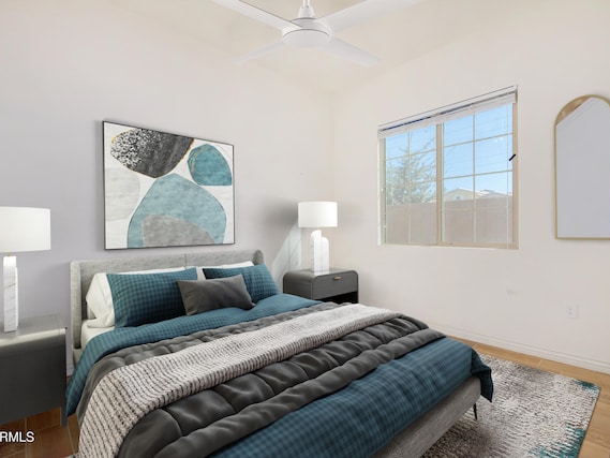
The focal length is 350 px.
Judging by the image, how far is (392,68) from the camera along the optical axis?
3921 mm

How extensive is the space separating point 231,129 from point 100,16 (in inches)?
54.1

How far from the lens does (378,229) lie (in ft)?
13.8

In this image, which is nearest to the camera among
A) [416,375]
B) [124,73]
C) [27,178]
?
[416,375]

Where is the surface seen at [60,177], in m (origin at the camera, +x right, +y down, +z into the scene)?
(-1.81, -0.38, 2.57)

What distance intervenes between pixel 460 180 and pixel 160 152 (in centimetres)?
289

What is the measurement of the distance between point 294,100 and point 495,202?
248 cm

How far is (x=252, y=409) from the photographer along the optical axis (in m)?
1.25

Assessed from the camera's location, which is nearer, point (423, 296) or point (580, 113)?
point (580, 113)

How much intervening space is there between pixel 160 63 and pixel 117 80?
424 millimetres

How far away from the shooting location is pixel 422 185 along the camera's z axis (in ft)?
12.6

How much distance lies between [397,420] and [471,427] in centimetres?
85

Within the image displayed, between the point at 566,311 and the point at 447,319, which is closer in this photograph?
the point at 566,311

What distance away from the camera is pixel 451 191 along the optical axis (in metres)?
3.62

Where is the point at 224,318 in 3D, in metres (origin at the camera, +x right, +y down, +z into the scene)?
(-0.52, 0.58, 2.27)

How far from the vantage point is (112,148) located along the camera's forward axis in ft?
9.17

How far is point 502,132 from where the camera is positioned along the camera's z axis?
3.22 metres

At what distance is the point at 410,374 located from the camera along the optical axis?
1626 mm

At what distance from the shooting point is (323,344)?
184 cm

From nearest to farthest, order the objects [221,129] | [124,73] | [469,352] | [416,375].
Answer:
[416,375]
[469,352]
[124,73]
[221,129]

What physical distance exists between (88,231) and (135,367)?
5.43ft

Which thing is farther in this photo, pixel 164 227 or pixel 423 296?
pixel 423 296

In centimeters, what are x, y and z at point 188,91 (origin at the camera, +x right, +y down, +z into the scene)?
(-109, -128, 326)
